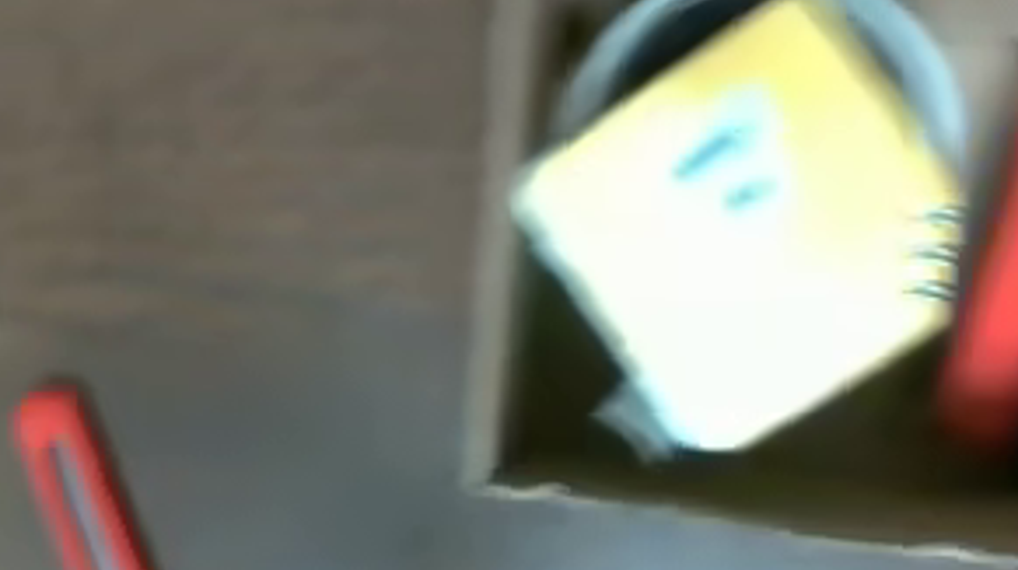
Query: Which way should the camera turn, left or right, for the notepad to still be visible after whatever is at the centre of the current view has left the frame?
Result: right
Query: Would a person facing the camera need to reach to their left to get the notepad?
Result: yes
